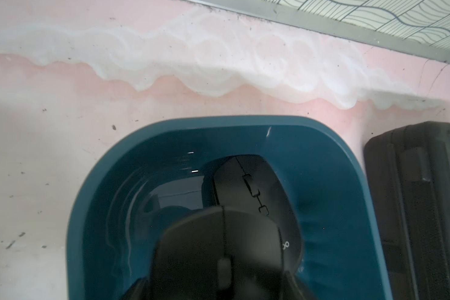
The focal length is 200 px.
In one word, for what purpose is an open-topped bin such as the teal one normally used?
Storage

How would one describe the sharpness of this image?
Somewhat soft and blurry

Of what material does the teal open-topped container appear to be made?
Smooth plastic

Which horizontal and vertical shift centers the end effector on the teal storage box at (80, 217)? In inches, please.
left by 2.0, up by 1.5

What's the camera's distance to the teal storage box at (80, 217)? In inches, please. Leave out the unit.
3.1

